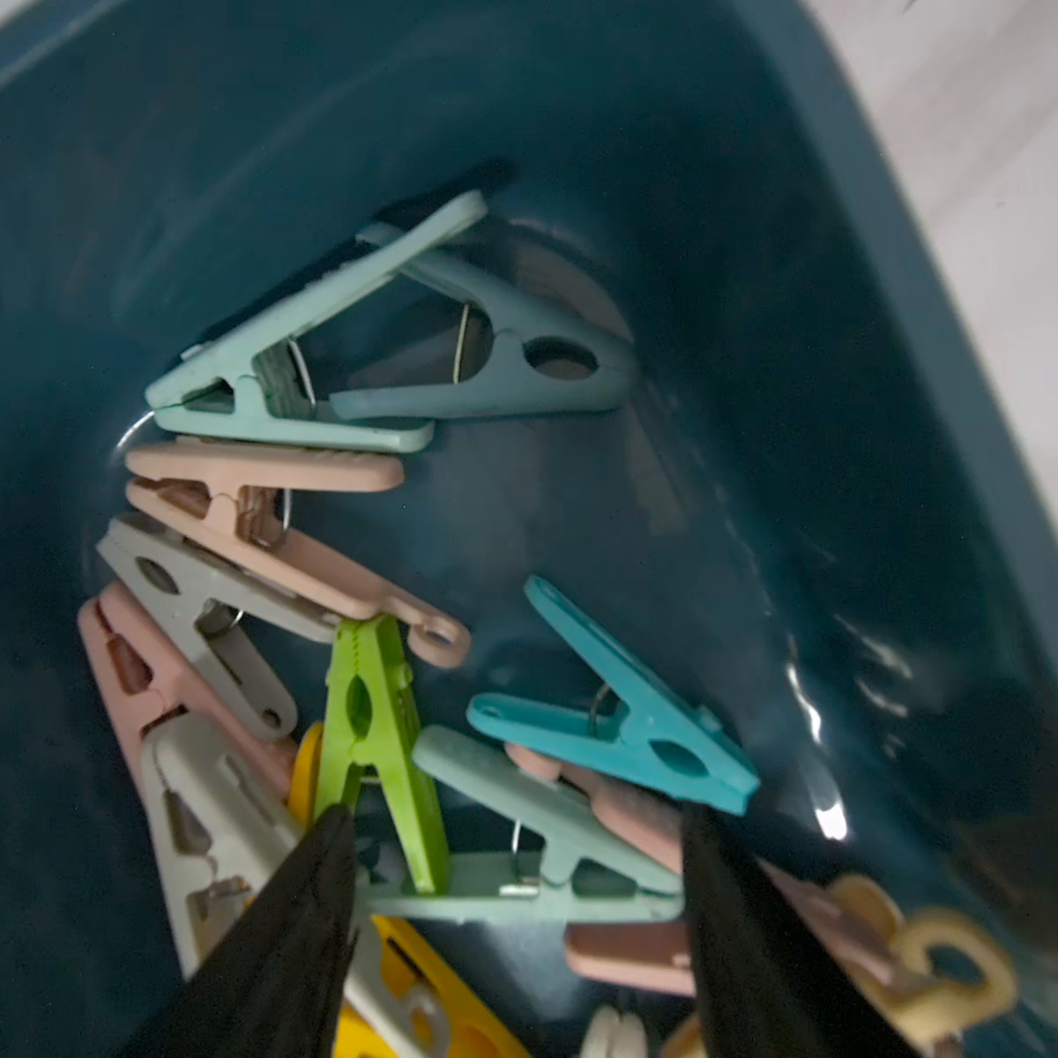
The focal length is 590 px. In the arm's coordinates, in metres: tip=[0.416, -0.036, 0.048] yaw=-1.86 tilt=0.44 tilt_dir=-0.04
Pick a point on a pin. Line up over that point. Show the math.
Pin: at (621, 887)
Spot straight below the gripper: (531, 787)
Gap right in the picture ≈ 0.017 m
Gap up in the picture ≈ -0.017 m
Picture right, in the arm's axes = (cos(yaw), sin(yaw)) = (cos(-1.86), sin(-1.86)) = (-0.285, -0.958)
Picture up, in the arm's axes = (-sin(yaw), cos(yaw)) = (0.958, -0.285)
Move = gap right × picture right + gap up × picture up = 0.017 × (-0.285, -0.958) + (-0.017) × (0.958, -0.285) = (-0.021, -0.011) m
Goal = tip + move = (0.416, -0.036) + (-0.021, -0.011) = (0.395, -0.047) m
Distance to move = √((-0.021)² + (-0.011)²) = 0.024 m
Already lined up (within 0.02 m)? 0.024 ≥ 0.02, so no
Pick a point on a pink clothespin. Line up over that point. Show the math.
Pink clothespin: at (151, 685)
Spot straight below the gripper: (531, 787)
Gap right in the picture ≈ -0.080 m
Gap up in the picture ≈ 0.015 m
Picture right, in the arm's axes = (cos(yaw), sin(yaw)) = (cos(-1.86), sin(-1.86)) = (-0.285, -0.958)
Picture up, in the arm's axes = (-sin(yaw), cos(yaw)) = (0.958, -0.285)
Move = gap right × picture right + gap up × picture up = -0.080 × (-0.285, -0.958) + 0.015 × (0.958, -0.285) = (0.037, 0.072) m
Goal = tip + move = (0.416, -0.036) + (0.037, 0.072) = (0.453, 0.036) m
Distance to move = √(0.037² + 0.072²) = 0.081 m
Already lined up (within 0.02 m)? 0.081 ≥ 0.02, so no
